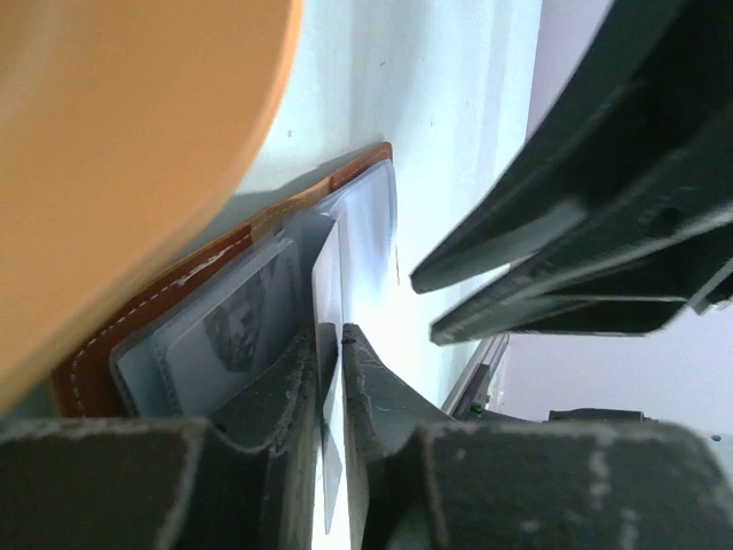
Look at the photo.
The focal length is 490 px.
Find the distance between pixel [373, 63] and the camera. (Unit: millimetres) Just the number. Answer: 184
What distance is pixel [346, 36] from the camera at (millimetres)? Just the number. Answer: 161
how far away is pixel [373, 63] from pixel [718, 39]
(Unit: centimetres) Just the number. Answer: 10.4
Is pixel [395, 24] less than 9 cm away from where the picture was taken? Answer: nope
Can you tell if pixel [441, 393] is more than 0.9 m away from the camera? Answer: nope
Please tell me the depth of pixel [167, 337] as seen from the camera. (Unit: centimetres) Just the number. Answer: 9.5
